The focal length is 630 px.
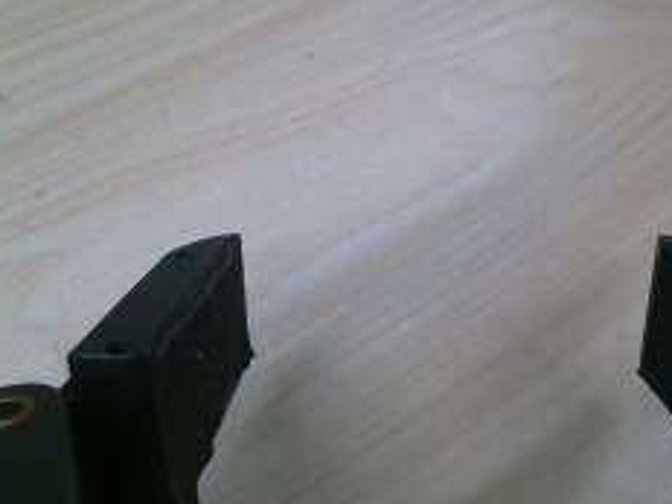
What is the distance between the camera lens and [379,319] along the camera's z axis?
0.12 m

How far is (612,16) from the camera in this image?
145 millimetres

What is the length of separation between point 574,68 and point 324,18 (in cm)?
6.0

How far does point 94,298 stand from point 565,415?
9.0cm

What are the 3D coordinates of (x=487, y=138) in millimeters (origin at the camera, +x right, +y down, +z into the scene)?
(33, -24, 134)

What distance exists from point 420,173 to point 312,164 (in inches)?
0.89

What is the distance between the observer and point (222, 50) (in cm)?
14.9

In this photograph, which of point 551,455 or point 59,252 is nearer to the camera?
point 551,455

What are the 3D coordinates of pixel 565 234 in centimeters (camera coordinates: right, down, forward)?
(4.6, -0.3, 12.3)

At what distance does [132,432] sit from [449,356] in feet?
0.20

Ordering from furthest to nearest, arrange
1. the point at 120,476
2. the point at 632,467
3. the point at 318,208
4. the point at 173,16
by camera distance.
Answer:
the point at 173,16 → the point at 318,208 → the point at 632,467 → the point at 120,476

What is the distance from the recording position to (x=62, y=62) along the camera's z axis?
5.95 inches

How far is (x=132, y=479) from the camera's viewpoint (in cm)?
7.1

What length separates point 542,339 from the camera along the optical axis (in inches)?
4.50

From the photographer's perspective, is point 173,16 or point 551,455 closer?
point 551,455

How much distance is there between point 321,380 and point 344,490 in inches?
0.76

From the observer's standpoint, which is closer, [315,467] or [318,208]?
[315,467]

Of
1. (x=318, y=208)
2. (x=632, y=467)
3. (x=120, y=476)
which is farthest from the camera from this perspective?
(x=318, y=208)

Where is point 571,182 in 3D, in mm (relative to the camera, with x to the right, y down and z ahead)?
(49, -15, 127)

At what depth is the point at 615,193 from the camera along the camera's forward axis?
125 mm

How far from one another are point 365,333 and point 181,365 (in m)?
0.05

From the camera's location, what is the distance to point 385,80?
14.2 cm

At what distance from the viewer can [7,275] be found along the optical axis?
0.424 feet
